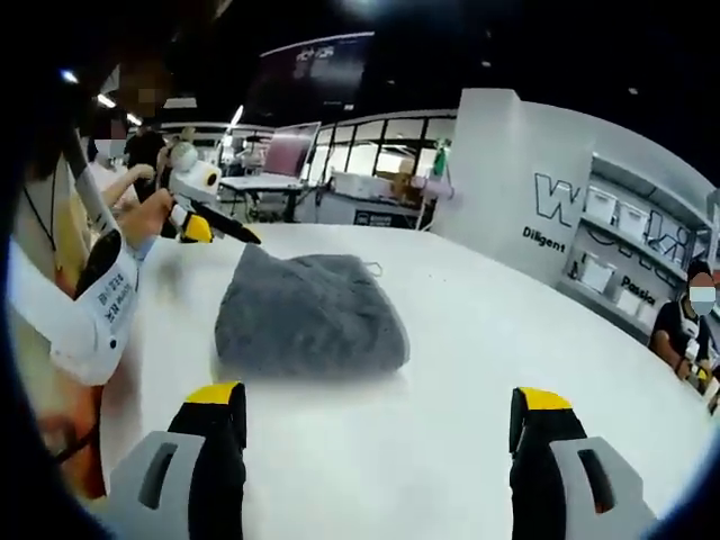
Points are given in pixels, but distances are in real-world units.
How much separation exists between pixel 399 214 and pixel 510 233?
130.2cm

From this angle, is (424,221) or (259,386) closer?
(259,386)

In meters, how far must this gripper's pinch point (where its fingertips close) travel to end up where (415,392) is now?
0.113

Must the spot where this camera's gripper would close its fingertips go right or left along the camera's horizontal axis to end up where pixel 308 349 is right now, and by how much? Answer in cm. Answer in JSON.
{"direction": "left", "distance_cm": 6.6}

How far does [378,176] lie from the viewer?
3.109 m

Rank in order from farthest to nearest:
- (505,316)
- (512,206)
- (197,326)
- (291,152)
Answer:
(512,206) > (291,152) > (505,316) > (197,326)

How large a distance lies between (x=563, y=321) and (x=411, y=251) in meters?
0.510

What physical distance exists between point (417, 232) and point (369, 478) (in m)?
1.113

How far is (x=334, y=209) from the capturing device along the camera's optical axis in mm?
2523

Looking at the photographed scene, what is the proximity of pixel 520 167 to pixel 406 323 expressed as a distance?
2.689 meters

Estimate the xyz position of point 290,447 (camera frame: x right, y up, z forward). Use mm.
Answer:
(-62, -124, 138)

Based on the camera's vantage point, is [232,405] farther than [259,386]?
No

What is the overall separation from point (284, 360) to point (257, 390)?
42 millimetres

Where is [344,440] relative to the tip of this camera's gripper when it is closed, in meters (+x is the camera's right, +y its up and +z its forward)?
(-0.034, -0.070, 0.028)

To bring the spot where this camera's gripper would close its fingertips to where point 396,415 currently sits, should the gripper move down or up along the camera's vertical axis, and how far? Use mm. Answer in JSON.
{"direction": "down", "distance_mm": 66}

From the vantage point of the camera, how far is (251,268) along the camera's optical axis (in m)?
0.234

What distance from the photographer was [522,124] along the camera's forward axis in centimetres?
187.3

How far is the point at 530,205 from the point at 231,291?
277.7cm

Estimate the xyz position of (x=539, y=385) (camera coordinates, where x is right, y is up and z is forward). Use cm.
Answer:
(22.8, -14.4, 24.6)

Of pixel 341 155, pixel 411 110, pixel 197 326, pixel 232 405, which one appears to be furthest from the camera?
pixel 341 155

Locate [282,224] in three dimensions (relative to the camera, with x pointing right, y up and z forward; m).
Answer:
(-0.299, 0.186, 0.731)

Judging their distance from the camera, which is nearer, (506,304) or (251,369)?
(251,369)

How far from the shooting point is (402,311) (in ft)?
1.221

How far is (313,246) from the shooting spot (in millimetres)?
578

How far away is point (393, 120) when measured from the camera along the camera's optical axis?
12.762ft

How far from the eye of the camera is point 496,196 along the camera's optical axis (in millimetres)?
2334

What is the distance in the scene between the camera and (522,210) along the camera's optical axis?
7.123ft
